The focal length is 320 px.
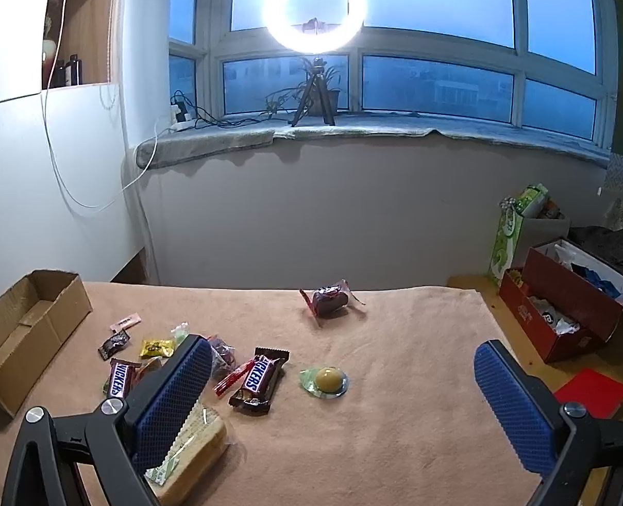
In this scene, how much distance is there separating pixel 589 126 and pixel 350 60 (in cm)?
151.9

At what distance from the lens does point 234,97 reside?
1421 millimetres

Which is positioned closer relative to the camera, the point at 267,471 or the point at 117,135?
the point at 267,471

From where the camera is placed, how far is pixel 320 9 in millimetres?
676

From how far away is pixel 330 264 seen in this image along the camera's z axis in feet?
3.003

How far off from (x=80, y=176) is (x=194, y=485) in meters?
0.727

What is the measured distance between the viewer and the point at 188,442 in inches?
8.44

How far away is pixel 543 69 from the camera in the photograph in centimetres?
116.3

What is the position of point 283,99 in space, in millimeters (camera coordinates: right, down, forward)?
(-127, -632, 1202)

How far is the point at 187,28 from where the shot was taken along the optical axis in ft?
3.776

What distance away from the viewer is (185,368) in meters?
0.090

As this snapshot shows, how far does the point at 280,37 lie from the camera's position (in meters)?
0.705

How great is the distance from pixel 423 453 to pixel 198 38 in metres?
1.706

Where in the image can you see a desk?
(390, 440)

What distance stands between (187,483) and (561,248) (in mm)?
931

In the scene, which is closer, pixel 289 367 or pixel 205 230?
pixel 289 367

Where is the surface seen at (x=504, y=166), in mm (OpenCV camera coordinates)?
(536, -245, 748)
